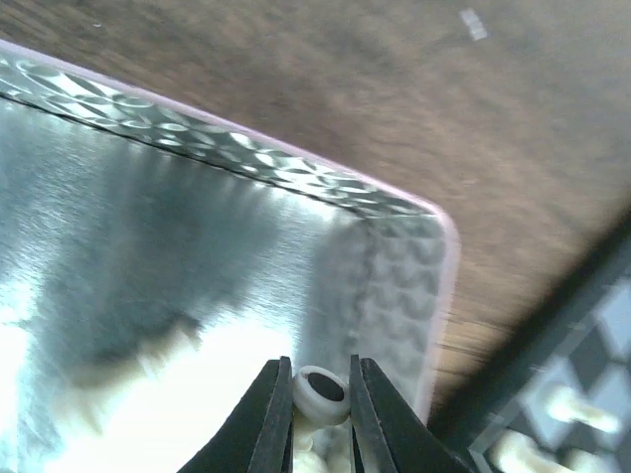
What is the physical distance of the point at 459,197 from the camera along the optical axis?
0.176 m

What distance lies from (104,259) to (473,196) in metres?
0.152

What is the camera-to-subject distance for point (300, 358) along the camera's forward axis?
0.469 feet

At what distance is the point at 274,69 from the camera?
0.141m

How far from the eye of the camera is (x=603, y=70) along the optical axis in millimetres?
216

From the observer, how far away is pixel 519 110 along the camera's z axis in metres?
0.190

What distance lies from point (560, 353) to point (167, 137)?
0.627ft

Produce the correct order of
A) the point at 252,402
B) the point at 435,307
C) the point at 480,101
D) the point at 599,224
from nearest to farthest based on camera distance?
the point at 252,402 → the point at 435,307 → the point at 480,101 → the point at 599,224

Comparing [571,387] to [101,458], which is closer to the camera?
[101,458]

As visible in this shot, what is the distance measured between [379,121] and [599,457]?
19.9cm

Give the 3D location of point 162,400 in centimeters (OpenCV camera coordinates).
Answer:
(-4.9, 5.3, 12.5)

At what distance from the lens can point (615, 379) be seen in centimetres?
19.6

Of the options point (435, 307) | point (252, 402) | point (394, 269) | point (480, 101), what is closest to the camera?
point (252, 402)

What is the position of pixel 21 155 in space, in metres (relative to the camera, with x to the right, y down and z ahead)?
(-0.083, -0.023, 0.109)

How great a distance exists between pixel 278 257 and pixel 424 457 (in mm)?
95

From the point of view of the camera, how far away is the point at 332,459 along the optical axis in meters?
0.144

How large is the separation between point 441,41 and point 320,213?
0.098 m

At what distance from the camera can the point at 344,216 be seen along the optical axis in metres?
0.149

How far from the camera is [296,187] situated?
5.24 inches

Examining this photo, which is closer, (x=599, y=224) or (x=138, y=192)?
(x=138, y=192)

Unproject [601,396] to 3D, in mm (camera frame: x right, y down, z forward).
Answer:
(144, 81, 191)

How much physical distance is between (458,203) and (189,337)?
0.126 m

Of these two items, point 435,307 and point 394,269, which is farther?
point 394,269
